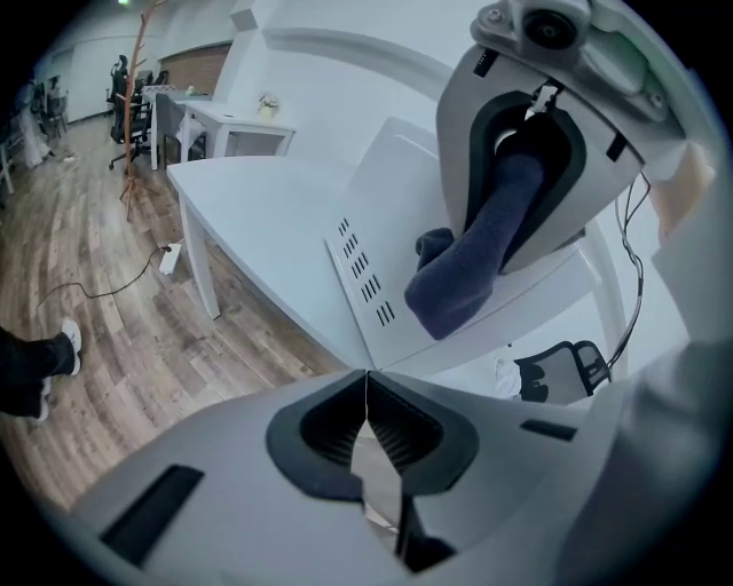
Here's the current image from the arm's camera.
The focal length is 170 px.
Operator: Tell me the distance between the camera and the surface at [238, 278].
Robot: 95.7 cm
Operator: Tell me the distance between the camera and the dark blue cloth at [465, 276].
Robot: 8.3 cm
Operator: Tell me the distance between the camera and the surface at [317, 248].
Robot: 32.8 cm
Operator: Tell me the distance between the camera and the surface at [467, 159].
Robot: 6.6 cm
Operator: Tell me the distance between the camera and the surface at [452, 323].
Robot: 10.5 cm
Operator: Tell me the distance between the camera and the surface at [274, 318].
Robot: 96.5 cm
